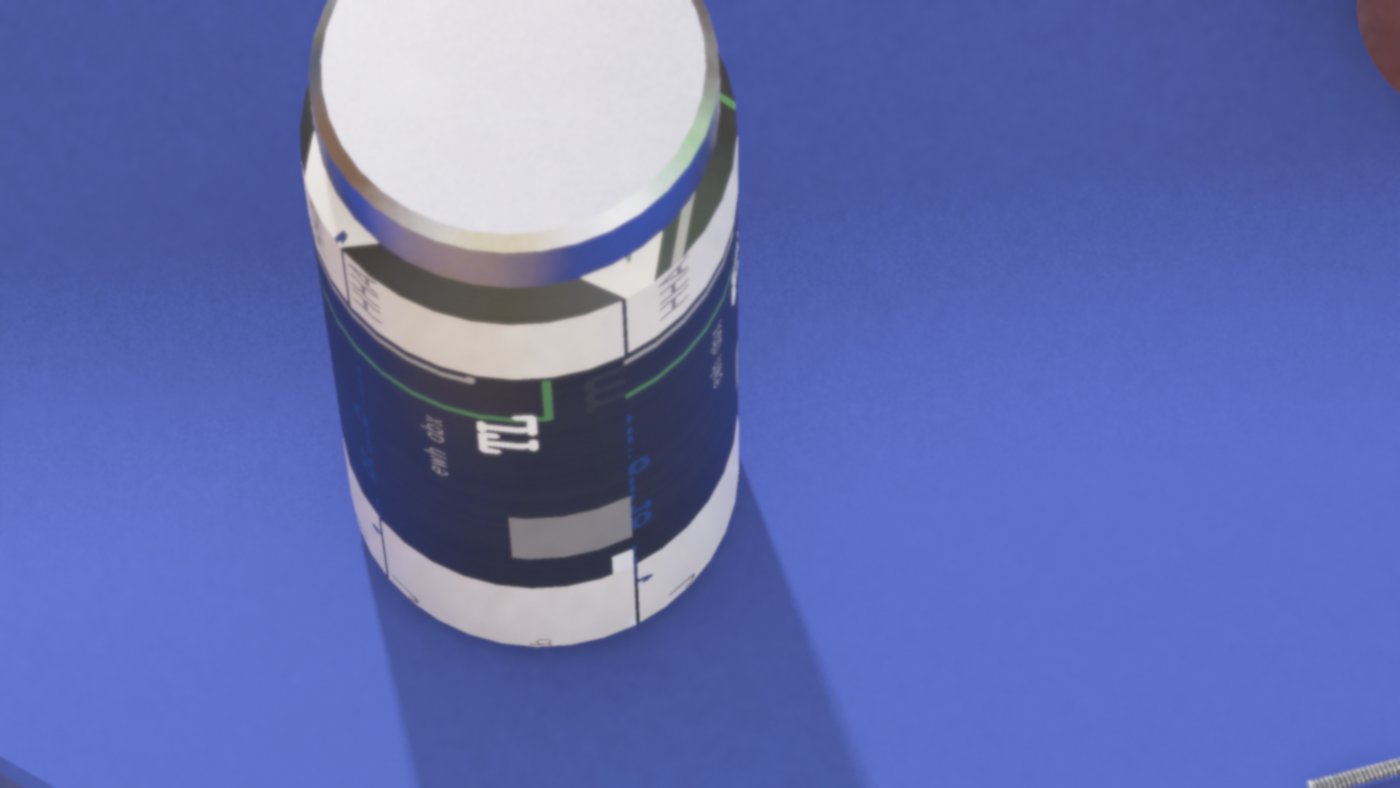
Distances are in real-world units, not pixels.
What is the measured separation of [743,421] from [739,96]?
0.063 m

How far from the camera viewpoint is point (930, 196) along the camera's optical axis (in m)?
0.959

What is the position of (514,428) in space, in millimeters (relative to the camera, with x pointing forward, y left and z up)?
(841, 28, -5)

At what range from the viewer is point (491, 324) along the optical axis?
810mm

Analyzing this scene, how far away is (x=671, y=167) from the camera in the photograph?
0.799m

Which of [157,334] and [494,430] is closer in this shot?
[494,430]

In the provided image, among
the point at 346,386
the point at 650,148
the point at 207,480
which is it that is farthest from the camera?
the point at 207,480

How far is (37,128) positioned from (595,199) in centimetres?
19.8

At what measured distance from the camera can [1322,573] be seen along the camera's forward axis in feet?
3.041

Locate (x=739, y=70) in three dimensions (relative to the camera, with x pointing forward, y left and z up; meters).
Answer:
(0.970, -0.007, 0.057)

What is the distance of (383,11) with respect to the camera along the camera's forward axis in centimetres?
81.0

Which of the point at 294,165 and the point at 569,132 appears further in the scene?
the point at 294,165

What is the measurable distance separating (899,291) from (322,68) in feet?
0.566

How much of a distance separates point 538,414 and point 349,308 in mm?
33

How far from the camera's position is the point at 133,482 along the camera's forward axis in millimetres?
936

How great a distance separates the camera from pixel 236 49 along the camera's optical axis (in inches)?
38.29

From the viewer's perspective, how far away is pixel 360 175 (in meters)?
0.799

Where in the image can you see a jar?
(529, 300)
